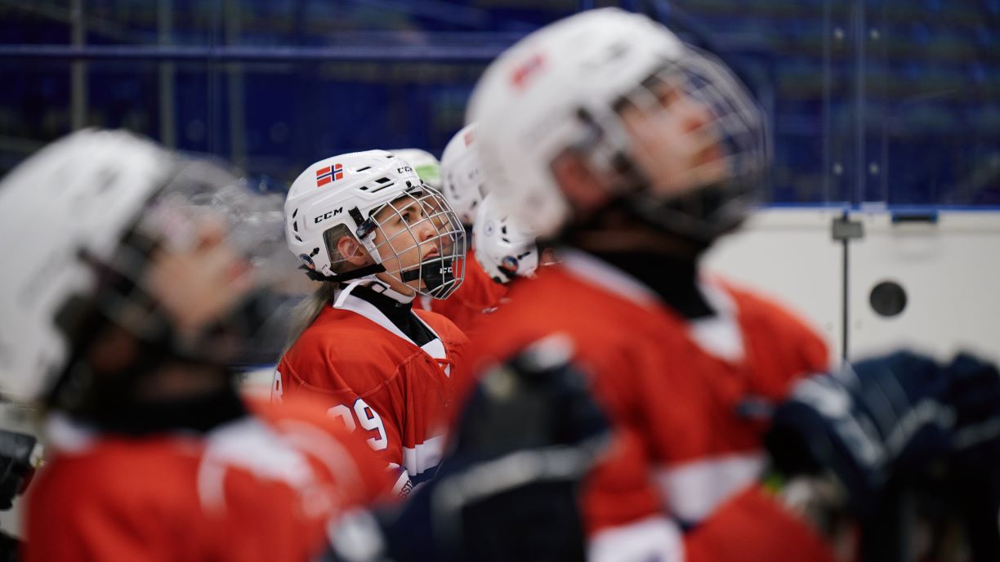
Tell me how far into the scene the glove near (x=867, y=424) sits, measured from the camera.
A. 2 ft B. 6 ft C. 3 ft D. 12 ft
B

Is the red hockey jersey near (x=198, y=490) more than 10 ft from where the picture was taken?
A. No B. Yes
A

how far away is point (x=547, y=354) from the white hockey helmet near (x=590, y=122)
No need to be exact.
1 ft.

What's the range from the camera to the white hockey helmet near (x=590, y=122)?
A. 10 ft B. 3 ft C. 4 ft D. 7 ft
D

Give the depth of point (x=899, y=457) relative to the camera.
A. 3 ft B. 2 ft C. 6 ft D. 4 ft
C

